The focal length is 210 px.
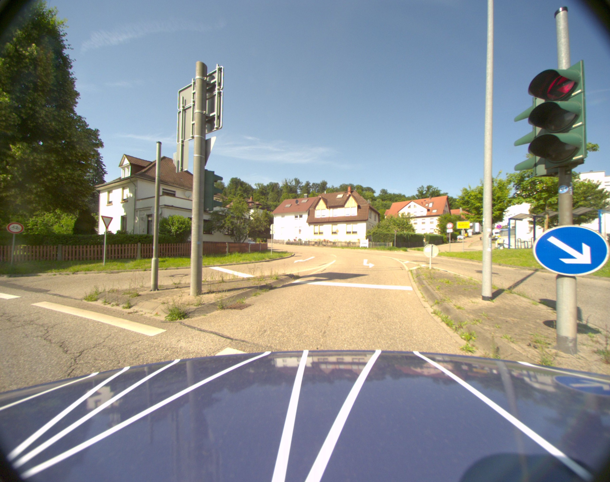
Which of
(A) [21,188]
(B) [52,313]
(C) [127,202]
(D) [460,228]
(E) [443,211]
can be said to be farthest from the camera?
(E) [443,211]

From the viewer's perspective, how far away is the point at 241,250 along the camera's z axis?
1996 cm

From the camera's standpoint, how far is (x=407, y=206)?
68.0 m

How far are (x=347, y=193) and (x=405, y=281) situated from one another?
122ft

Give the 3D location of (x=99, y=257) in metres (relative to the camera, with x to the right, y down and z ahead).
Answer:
(-12.60, 0.86, 13.04)

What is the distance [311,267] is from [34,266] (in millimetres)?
15069

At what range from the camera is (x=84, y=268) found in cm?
1154

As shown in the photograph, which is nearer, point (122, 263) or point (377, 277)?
point (377, 277)

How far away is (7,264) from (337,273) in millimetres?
18044

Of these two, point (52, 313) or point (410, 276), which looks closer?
point (52, 313)

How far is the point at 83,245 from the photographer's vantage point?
13.0 metres

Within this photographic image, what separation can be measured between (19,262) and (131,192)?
36.0 ft

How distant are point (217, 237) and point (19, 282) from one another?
14051 millimetres

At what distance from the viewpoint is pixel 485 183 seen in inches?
192

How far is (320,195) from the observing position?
154 ft

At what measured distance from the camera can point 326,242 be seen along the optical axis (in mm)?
38734

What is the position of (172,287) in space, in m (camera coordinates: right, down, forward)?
(-4.93, 1.64, 7.93)

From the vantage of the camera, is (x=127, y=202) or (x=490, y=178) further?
(x=127, y=202)

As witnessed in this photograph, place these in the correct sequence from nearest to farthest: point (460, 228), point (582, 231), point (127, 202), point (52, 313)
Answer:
point (52, 313) → point (460, 228) → point (127, 202) → point (582, 231)

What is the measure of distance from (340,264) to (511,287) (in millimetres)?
8700

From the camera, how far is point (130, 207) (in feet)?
70.3

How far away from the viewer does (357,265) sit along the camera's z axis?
47.7ft

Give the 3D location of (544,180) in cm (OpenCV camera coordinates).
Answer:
(1503, -395, 1353)
